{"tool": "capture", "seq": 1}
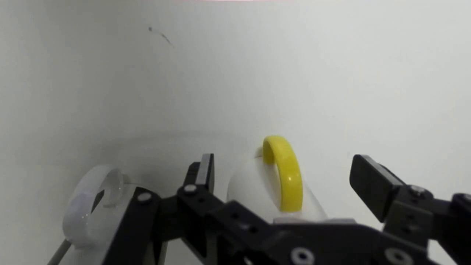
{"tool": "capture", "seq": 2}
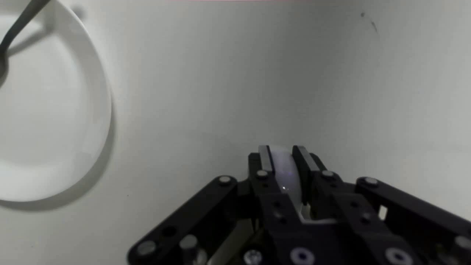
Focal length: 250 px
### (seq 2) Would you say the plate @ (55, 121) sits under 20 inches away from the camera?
yes

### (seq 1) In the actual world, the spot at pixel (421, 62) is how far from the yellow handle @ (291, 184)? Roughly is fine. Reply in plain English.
As the crow flies, the spot at pixel (421, 62) to the yellow handle @ (291, 184) is 7 inches.

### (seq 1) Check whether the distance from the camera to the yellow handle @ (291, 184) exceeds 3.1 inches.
yes

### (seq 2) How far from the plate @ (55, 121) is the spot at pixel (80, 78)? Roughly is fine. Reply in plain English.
A string stretched from the spot at pixel (80, 78) to the plate @ (55, 121) would measure 2 inches.

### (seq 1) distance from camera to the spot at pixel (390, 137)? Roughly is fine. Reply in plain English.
Measured from the camera, the spot at pixel (390, 137) is 10 inches away.

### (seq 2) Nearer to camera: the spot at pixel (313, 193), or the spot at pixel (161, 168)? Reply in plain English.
The nearer to the camera, of the spot at pixel (313, 193) and the spot at pixel (161, 168), is the spot at pixel (313, 193).

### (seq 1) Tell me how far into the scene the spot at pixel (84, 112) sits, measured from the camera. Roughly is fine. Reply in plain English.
Relative to the camera, the spot at pixel (84, 112) sits at a depth of 9 inches.

